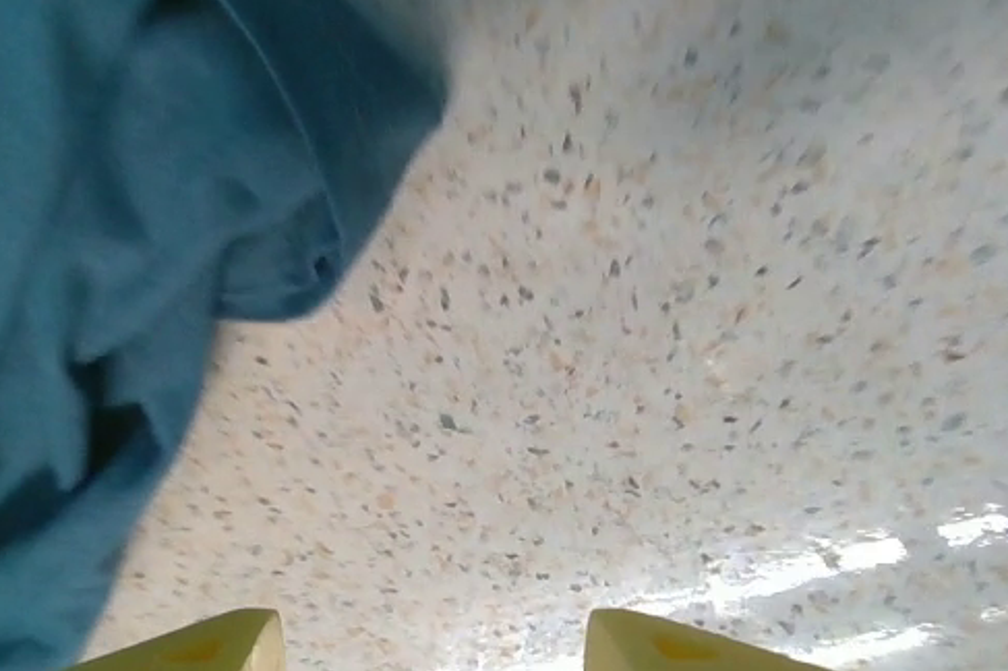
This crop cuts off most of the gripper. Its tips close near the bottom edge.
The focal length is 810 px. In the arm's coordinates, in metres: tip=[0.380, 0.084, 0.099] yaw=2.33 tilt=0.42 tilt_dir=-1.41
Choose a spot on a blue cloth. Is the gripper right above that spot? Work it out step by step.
Blue cloth: pixel (131, 137)
Spot straight below the gripper: (571, 422)
Gap right in the picture ≈ -0.084 m
Gap up in the picture ≈ 0.060 m
Picture right, in the arm's axes = (cos(yaw), sin(yaw)) = (cos(2.33), sin(2.33)) = (-0.688, 0.725)
Picture up, in the arm's axes = (-sin(yaw), cos(yaw)) = (-0.725, -0.688)
Move = gap right · picture right + gap up · picture up = -0.084 · (-0.688, 0.725) + 0.060 · (-0.725, -0.688) = (0.014, -0.102) m
Goal = tip + move = (0.380, 0.084) + (0.014, -0.102) = (0.394, -0.018) m
Distance to move = √(0.014² + (-0.102)²) = 0.103 m
Lined up (within 0.02 m)? 0.103 ≥ 0.02, so no
